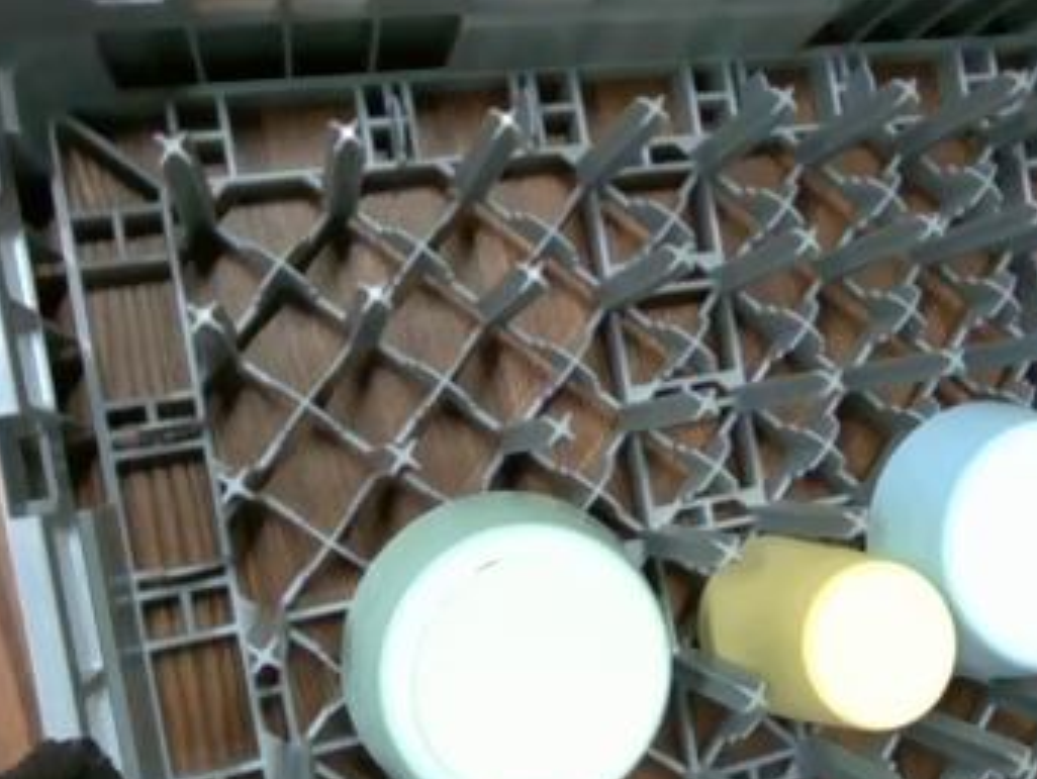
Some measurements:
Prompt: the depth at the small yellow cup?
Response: ~13.1 in

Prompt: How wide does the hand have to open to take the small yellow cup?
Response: ~2.4 in

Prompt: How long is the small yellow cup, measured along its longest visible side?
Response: ~4.0 in

